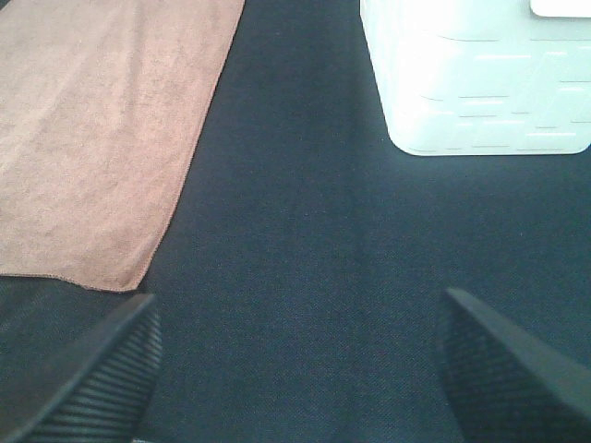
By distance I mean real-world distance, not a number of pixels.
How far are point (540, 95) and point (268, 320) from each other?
0.983ft

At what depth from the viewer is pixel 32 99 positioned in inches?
19.87

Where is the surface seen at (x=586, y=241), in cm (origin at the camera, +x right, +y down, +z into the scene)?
(25.3, 3.1, 40.5)

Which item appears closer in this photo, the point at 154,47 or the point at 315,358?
the point at 315,358

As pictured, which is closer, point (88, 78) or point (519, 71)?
point (519, 71)

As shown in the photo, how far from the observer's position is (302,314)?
13.95 inches

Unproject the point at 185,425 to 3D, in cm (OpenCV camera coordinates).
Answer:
(-7.2, 14.4, 30.4)

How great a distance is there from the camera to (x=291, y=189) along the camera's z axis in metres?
0.433

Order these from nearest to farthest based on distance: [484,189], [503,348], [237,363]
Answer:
[503,348] < [237,363] < [484,189]

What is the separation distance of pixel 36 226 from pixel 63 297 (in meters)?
0.080

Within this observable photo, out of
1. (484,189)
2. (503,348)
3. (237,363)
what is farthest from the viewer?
(484,189)

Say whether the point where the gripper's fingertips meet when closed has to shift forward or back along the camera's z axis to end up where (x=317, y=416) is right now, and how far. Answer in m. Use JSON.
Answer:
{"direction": "forward", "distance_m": 0.189}

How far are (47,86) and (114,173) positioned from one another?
0.538 ft

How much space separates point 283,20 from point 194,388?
47.7 centimetres

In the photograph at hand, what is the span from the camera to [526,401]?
0.079m

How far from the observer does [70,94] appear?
0.511 metres

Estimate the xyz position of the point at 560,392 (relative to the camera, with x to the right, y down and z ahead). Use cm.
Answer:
(4.1, 2.9, 7.2)

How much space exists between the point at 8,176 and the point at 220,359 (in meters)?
0.274

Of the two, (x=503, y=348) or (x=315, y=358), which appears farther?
(x=315, y=358)

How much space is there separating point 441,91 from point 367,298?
187mm

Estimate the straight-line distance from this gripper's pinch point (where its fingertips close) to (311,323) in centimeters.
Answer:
23.7

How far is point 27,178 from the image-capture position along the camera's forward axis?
0.434 meters

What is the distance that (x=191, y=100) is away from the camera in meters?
0.511

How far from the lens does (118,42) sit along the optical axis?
572 mm

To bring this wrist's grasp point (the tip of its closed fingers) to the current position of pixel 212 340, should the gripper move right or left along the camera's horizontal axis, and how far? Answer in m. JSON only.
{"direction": "left", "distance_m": 0.061}

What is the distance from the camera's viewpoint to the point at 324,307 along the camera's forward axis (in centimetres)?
35.9

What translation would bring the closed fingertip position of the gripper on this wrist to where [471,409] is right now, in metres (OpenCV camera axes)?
(0.038, 0.013, -0.019)
